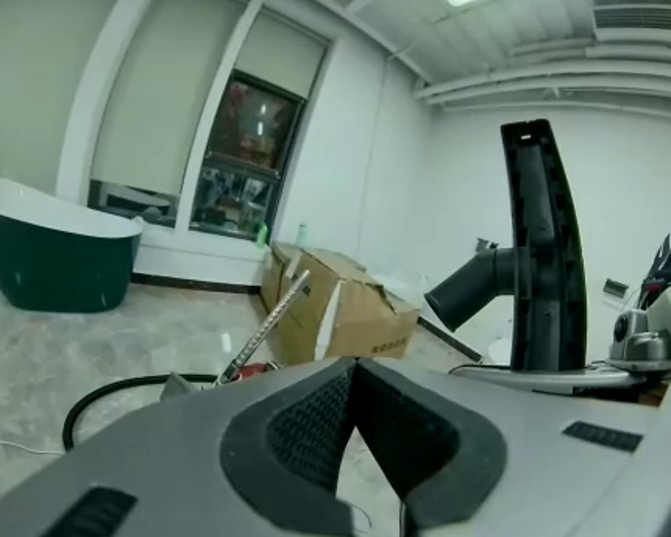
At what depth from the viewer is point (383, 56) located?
73.73 inches

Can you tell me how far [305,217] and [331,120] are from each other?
0.932 m

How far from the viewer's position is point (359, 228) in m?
2.455

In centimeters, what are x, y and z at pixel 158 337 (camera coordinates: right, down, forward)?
(-104.6, 42.9, 122.7)

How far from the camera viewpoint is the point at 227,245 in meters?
1.953

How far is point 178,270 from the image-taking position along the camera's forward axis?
1771 millimetres

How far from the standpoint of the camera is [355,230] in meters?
2.433

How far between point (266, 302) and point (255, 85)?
190.2 centimetres

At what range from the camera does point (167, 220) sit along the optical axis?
187.4cm

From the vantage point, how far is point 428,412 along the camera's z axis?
2.53 inches

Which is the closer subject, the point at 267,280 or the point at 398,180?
the point at 267,280

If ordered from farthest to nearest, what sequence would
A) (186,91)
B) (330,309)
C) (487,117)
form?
(487,117), (186,91), (330,309)

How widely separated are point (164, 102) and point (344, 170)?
5.419ft

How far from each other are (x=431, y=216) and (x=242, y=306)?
83.89 inches

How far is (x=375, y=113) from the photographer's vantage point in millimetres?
2068

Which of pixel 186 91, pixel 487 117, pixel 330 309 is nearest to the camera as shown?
pixel 330 309

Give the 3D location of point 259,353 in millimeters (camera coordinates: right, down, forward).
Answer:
(-475, 538, 1439)

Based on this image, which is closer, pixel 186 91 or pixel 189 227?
pixel 186 91

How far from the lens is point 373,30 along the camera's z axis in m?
1.532

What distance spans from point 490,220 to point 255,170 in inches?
89.71

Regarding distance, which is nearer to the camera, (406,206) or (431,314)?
(431,314)

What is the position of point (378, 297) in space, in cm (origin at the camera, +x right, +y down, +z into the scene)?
(24.3, 16.7, 133.1)
